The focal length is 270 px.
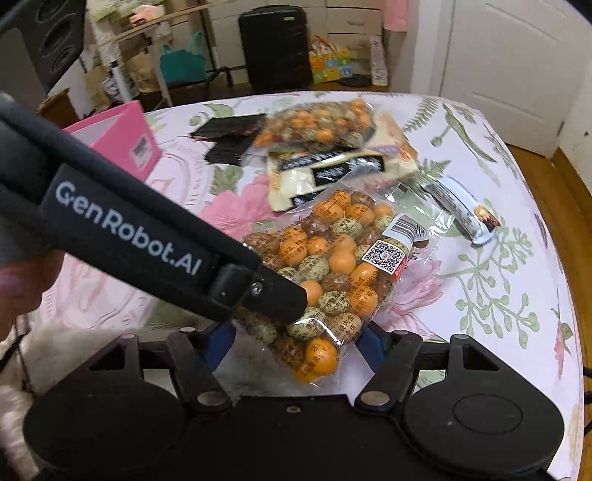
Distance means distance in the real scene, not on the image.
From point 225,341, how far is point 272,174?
9.18 inches

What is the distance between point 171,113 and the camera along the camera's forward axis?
1.633 feet

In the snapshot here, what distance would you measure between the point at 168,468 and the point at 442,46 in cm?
137.6

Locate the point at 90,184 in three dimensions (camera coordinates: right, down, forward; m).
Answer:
(-0.040, -0.014, 0.042)

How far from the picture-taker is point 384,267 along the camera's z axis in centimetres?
13.8

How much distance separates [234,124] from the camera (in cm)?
37.0

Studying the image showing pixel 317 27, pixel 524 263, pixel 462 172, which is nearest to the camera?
pixel 524 263

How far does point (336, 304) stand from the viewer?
0.125 m

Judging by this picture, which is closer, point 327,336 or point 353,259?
point 327,336

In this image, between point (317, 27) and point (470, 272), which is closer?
point (470, 272)

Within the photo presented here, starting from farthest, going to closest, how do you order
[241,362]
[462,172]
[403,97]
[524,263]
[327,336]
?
[403,97]
[462,172]
[524,263]
[241,362]
[327,336]

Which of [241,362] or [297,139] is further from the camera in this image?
[297,139]

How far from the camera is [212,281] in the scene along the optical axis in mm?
72

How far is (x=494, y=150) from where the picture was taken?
13.19 inches

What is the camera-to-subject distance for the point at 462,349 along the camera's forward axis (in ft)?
0.249

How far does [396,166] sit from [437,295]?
13.3 cm

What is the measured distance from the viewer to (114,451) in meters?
0.034

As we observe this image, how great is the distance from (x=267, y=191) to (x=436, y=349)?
0.859 feet

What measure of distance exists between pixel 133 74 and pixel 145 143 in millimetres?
1424

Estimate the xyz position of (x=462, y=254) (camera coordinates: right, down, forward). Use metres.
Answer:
(0.165, -0.003, 0.232)

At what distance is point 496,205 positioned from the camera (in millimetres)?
264

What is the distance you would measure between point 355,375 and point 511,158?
1.501 ft

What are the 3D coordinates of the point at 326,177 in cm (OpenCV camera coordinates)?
(3.5, -8.2, 27.6)
